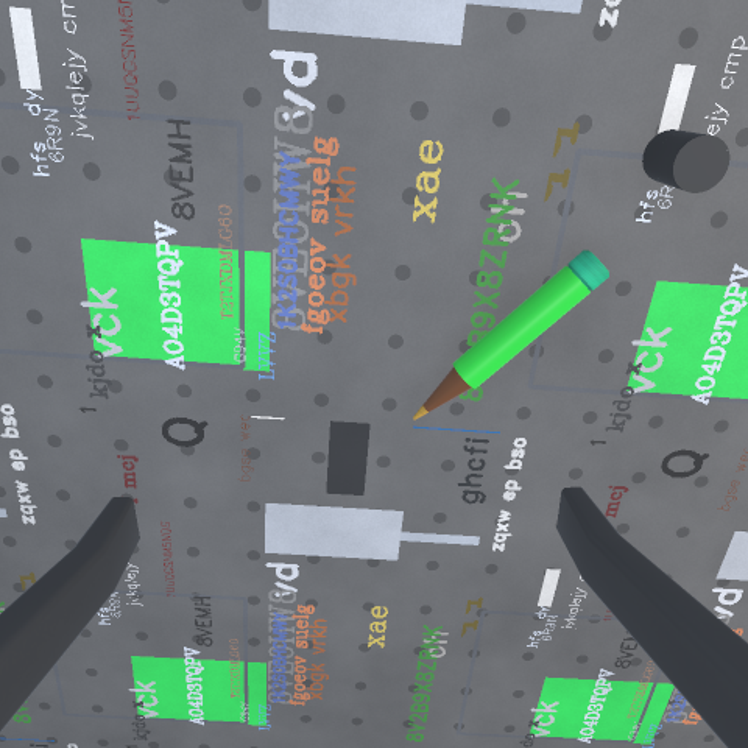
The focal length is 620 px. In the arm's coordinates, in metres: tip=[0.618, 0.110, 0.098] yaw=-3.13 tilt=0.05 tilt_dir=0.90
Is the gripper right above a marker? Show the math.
Marker: pixel (519, 328)
Where the gripper would land: (356, 357)
Gap right in the image ~ 0.059 m
Gap up in the image ~ 0.016 m
Image right, in the arm's axes = (cos(yaw), sin(yaw)) = (cos(-3.13), sin(-3.13)) = (-1.000, -0.012)
Image up, in the arm's axes = (-sin(yaw), cos(yaw)) = (0.012, -1.000)
Move = gap right * image right + gap up * image up = 0.059 * (-1.000, -0.012) + 0.016 * (0.012, -1.000) = (-0.059, -0.017) m
New position = tip + move = (0.618, 0.110) + (-0.059, -0.017) = (0.559, 0.093) m
Length of the move = sqrt((-0.059)**2 + (-0.017)**2) = 0.061 m
Lined up (within 0.02 m)? 0.061 >= 0.02, so no
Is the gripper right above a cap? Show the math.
Cap: pixel (686, 159)
Where the gripper would land: (356, 357)
Gap right in the image ~ 0.101 m
Gap up in the image ~ 0.076 m
Image right, in the arm's axes = (cos(yaw), sin(yaw)) = (cos(-3.13), sin(-3.13)) = (-1.000, -0.012)
Image up, in the arm's axes = (-sin(yaw), cos(yaw)) = (0.012, -1.000)
Move = gap right * image right + gap up * image up = 0.101 * (-1.000, -0.012) + 0.076 * (0.012, -1.000) = (-0.100, -0.077) m
New position = tip + move = (0.618, 0.110) + (-0.100, -0.077) = (0.518, 0.033) m
Length of the move = sqrt((-0.100)**2 + (-0.077)**2) = 0.126 m
Lined up (within 0.02 m)? 0.126 >= 0.02, so no
